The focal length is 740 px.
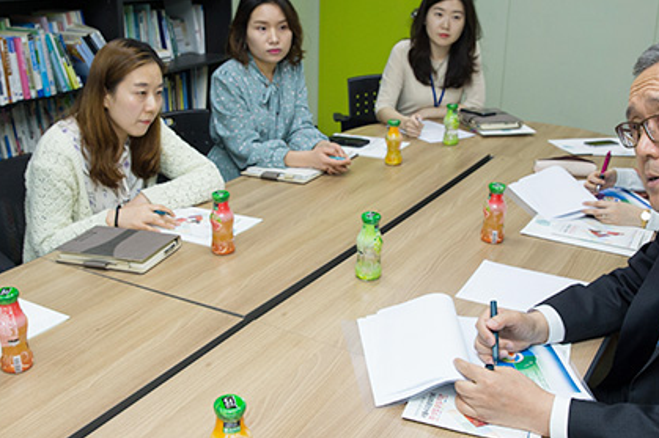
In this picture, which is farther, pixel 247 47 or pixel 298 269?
pixel 247 47

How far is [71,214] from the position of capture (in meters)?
2.38

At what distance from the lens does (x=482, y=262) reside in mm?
2146

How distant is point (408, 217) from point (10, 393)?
56.2 inches

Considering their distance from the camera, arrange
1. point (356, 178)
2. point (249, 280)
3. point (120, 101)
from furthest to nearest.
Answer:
point (356, 178) > point (120, 101) > point (249, 280)

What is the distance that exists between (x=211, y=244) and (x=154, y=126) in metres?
0.67

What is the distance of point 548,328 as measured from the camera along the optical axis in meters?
1.68

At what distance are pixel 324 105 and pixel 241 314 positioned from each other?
4532mm

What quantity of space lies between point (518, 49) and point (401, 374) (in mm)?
4234

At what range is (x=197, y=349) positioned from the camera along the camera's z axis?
1648mm

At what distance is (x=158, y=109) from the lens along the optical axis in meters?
2.49

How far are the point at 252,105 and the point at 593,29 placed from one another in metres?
2.87

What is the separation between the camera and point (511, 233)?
2.40 m

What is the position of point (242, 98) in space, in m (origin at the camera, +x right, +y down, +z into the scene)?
(-0.37, -0.52, 3.17)

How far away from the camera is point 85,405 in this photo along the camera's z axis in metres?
1.44

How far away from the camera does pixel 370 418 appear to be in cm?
142

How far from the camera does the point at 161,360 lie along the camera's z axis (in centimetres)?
160

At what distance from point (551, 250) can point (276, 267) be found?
0.85 m

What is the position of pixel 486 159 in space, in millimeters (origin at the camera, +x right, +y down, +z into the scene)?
(688, -262, 3240)

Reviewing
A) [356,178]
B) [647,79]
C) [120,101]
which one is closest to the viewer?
[647,79]

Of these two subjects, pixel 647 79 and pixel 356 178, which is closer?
pixel 647 79

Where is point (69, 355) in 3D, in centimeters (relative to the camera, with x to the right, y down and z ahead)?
(-57, 30, 162)

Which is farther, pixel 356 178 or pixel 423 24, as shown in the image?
pixel 423 24
